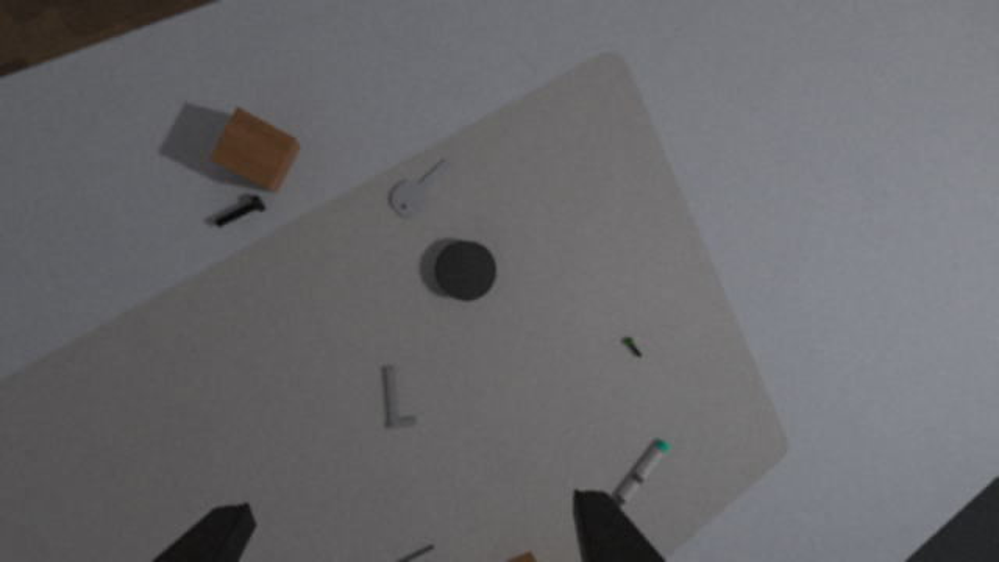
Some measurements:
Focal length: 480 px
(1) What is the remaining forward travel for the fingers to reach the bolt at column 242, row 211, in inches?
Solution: Around 9.3 in forward.
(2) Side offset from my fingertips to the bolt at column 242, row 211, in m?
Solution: 0.146 m to the left.
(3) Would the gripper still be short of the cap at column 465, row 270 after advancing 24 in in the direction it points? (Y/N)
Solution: N
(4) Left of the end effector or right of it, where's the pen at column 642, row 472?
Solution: Should be right.
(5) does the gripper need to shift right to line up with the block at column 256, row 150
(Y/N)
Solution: N
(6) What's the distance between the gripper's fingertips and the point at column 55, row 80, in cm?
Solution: The gap is 34.9 cm.
